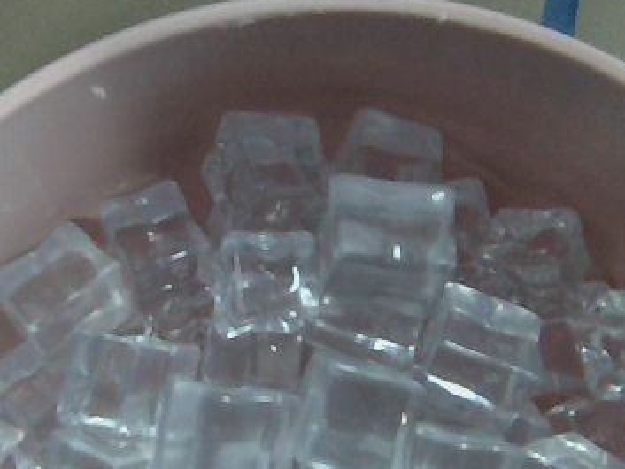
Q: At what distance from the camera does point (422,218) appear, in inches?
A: 6.3 in
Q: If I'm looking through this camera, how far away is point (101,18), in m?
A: 0.228 m
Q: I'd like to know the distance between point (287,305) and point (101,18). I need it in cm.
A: 11.0 cm
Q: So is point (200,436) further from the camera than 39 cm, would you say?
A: nope
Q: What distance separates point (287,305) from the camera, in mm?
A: 170 mm
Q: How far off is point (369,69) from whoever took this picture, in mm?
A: 158 mm
